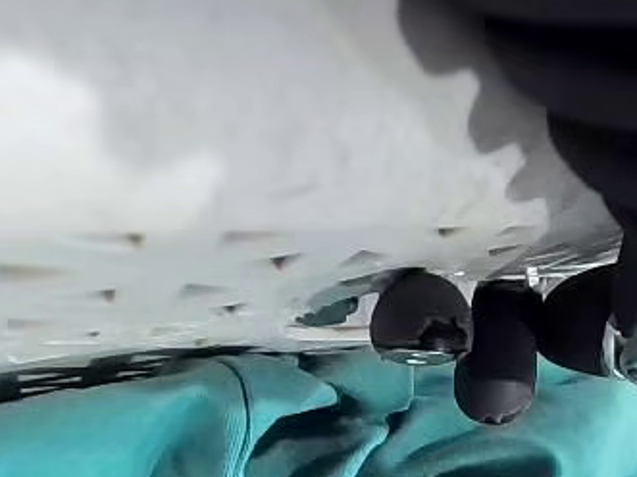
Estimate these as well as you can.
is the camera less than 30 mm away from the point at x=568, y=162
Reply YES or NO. NO
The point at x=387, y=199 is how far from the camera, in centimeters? Close to 6.5 cm.
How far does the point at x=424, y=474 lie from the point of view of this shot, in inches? The depth is 4.8 in.
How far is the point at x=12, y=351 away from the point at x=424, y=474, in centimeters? I get 8.1 cm.
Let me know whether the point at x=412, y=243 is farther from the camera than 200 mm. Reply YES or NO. NO
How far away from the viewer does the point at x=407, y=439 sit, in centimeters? I'd say 12.6 cm.
